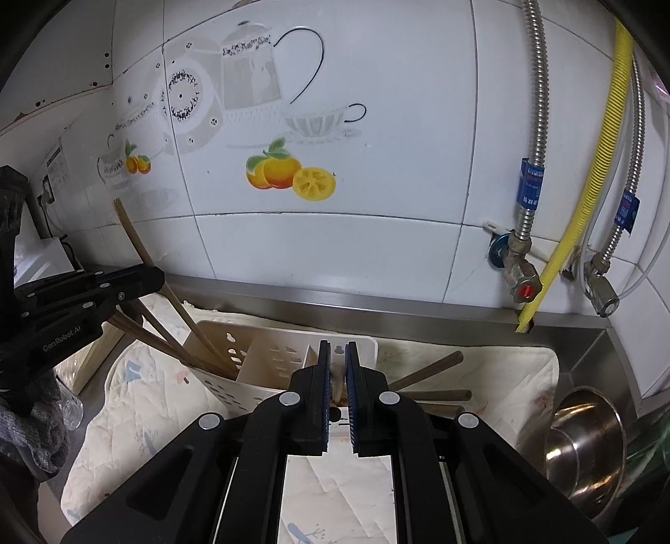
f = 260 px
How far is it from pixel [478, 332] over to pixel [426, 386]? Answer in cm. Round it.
10
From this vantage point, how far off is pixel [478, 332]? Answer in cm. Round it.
29
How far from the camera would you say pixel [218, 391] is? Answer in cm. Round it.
25
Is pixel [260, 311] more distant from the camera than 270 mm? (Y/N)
Y.
